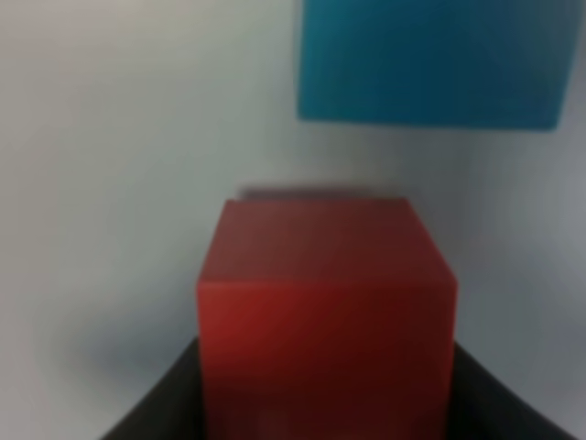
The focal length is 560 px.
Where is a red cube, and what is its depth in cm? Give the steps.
Position in the image: (325, 285)
Endpoints: (198, 319), (454, 319)
Size in the image = 454 - 198 = 256 px
Actual size ≈ 4.4 cm
Distance = focal length * actual size / size in the image = 560 * 4.4 / 256 = 9.6 cm
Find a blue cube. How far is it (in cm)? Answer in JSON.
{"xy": [430, 60], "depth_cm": 10.9}
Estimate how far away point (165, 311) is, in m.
0.136
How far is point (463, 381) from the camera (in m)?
0.104
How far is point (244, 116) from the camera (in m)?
0.118
